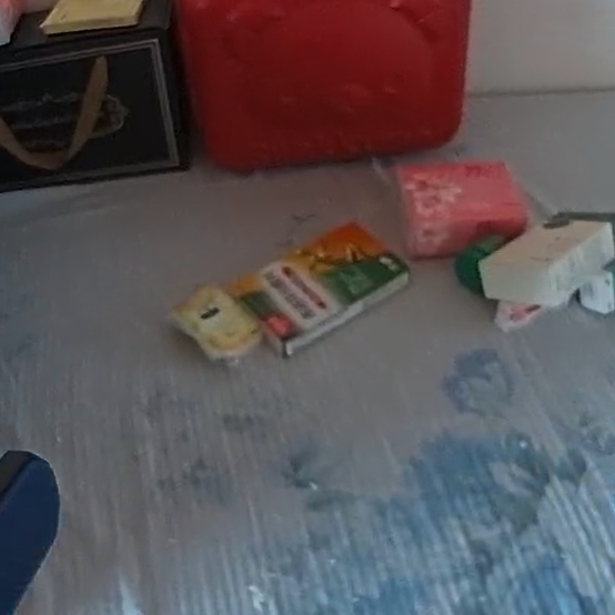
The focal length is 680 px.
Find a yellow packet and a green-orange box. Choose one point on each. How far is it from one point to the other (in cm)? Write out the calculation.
Yellow packet: pixel (219, 324), depth ≈ 57.6 cm
Green-orange box: pixel (335, 285), depth ≈ 61.3 cm
Gap across the image ≈ 10.4 cm
Depth gap = 61.3 - 57.6 = 3.7 cm
Straight-line distance = √(gap across the image² + depth gap²) = √(10.4² + 3.7²) = 11.0 cm
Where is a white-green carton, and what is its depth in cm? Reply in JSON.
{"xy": [552, 258], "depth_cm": 55.7}
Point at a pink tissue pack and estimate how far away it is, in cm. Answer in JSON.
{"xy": [457, 205], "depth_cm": 64.5}
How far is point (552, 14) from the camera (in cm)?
84.7
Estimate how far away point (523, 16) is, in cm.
84.1
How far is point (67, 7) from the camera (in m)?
0.674
